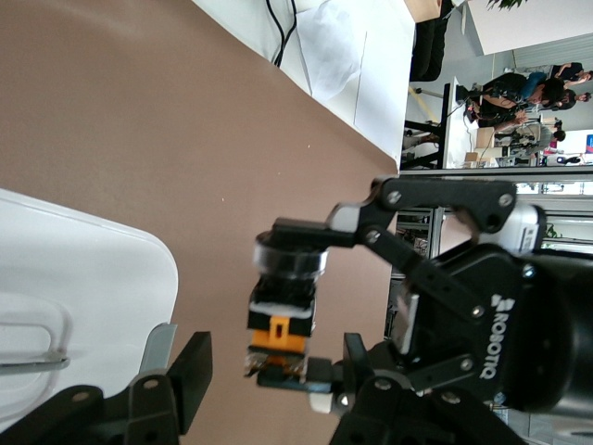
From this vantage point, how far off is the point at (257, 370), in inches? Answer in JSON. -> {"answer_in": 6.1}
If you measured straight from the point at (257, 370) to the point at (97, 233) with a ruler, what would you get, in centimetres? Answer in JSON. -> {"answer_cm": 21.9}
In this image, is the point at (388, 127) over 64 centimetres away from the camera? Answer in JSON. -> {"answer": true}
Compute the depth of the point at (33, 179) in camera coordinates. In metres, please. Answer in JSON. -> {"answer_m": 0.393}
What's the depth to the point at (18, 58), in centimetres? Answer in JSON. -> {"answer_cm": 37.7}
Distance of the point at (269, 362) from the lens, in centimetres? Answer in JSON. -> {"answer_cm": 15.4}
